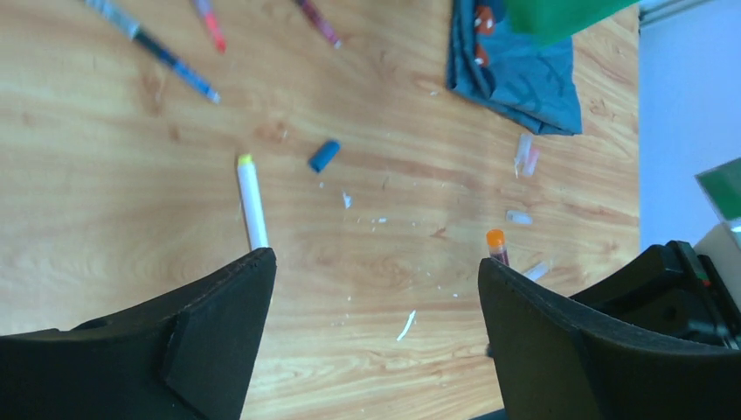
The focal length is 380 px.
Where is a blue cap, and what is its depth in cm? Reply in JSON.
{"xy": [325, 153], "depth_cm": 31.8}
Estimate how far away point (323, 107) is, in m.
0.33
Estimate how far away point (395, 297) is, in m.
0.36
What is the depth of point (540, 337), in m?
0.09
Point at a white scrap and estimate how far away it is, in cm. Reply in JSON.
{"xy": [412, 314], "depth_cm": 37.5}
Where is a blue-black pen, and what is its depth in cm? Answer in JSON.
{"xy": [197, 80], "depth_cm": 26.4}
